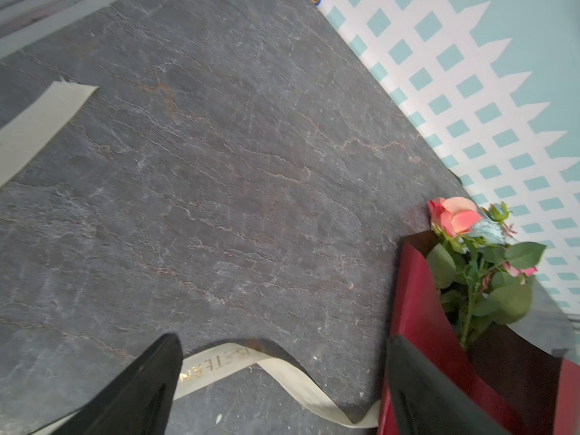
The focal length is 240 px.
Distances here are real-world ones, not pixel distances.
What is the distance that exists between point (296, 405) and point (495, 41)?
1.759 ft

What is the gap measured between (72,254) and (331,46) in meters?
0.428

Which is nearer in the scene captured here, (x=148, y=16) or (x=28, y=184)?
(x=28, y=184)

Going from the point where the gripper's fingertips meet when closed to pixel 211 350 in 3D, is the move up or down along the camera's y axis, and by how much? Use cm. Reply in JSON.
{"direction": "down", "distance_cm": 6.3}

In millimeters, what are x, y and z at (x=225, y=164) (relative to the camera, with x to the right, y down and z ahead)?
(-70, -54, 261)

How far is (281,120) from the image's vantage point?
1.022 ft

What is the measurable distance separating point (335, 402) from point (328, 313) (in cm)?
8.5

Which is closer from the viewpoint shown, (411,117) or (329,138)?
(329,138)

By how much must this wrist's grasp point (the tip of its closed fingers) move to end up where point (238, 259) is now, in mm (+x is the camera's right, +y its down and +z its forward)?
(-49, -8, 153)

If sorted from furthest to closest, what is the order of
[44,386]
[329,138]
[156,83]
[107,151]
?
[329,138] → [156,83] → [107,151] → [44,386]

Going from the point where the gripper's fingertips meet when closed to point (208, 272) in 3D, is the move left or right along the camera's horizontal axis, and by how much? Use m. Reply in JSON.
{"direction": "left", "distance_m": 0.074}

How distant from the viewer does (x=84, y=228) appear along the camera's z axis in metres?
0.189

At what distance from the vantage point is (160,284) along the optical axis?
209mm

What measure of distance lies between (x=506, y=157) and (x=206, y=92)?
1.833 feet

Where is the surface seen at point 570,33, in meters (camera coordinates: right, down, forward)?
(0.379, -0.233, 0.332)

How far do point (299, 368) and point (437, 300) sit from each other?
20.4 cm

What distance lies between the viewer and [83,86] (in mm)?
207

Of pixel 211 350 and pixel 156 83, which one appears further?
pixel 156 83

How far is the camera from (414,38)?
407 mm

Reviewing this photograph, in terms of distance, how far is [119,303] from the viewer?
192 mm

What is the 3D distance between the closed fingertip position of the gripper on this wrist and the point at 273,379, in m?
0.179

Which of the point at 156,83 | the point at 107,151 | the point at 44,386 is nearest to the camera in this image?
the point at 44,386

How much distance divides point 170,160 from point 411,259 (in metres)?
0.314

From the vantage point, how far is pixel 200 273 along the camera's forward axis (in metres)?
0.227

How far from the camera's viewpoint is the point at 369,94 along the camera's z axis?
422mm

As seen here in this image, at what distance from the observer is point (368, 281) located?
0.333 m

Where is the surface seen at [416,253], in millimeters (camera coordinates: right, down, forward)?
(168, 44, 331)
